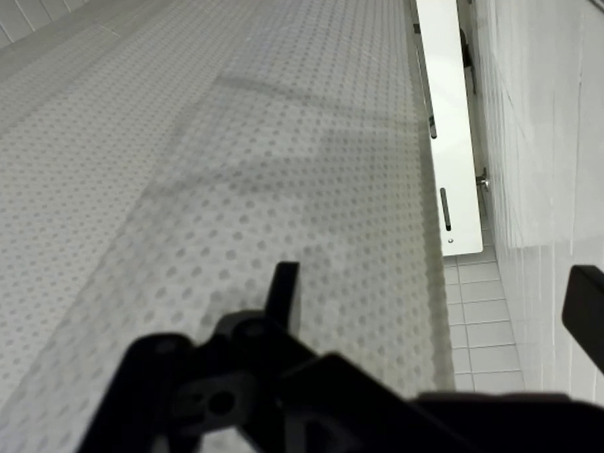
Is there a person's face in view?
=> No, there isn't one.
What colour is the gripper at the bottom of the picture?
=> The gripper is black.
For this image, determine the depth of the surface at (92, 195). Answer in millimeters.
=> 385
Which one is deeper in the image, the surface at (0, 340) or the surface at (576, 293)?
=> surface at (0, 340)
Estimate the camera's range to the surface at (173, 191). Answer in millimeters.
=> 217
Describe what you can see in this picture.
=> A black gripper is in front of a large pale grey surface covered in rows of darker dots, with a long white slotted panel and white tiles off to the right.
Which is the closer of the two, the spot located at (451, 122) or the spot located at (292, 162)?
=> spot located at (292, 162)
